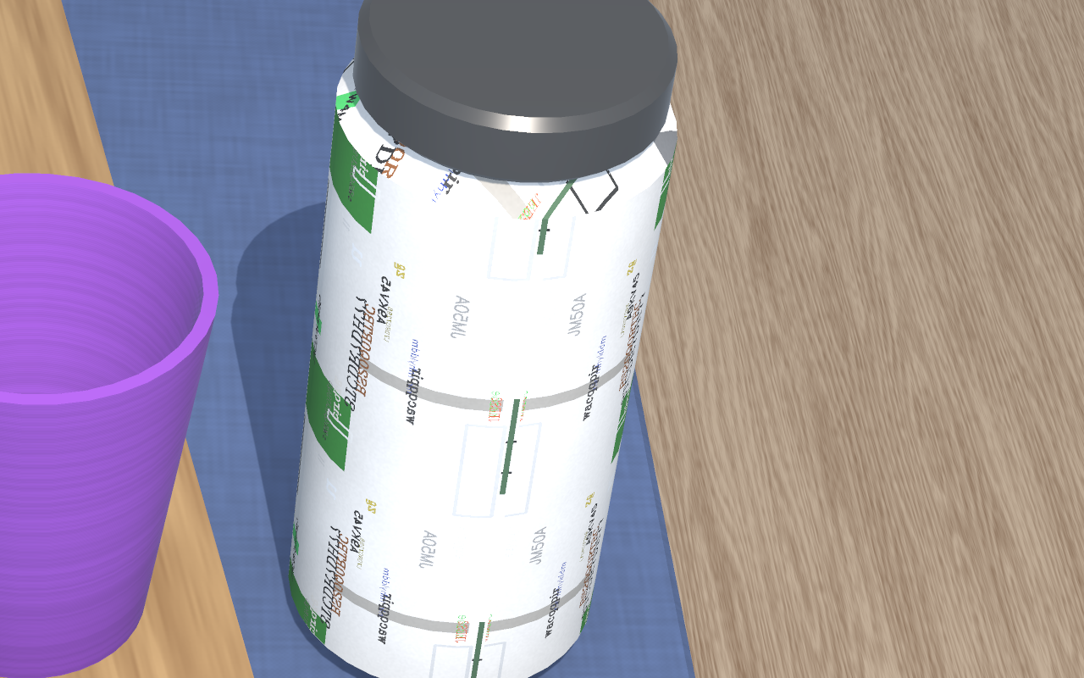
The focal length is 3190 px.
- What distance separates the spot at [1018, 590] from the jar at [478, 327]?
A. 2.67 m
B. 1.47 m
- B
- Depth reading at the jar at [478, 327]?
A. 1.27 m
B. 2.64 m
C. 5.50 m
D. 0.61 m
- D
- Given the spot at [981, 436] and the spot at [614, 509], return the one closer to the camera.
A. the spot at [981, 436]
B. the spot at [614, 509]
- B
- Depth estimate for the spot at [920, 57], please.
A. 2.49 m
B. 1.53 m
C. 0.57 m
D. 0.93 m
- A
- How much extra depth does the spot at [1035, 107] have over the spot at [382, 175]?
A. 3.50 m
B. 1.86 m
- B
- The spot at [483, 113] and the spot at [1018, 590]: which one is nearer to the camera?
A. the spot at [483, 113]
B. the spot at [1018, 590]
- A
